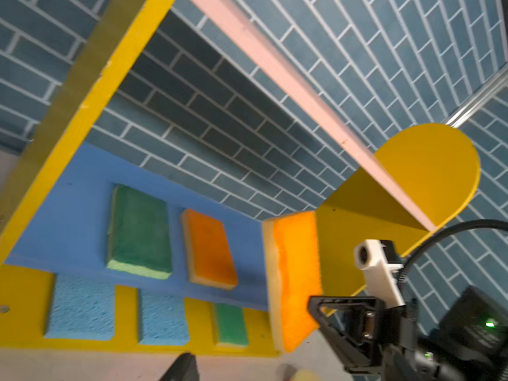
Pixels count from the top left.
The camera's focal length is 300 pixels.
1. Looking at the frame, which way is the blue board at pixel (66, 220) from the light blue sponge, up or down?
Up
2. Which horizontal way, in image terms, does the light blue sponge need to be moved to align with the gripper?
Right
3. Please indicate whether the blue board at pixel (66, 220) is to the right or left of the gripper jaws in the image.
Left
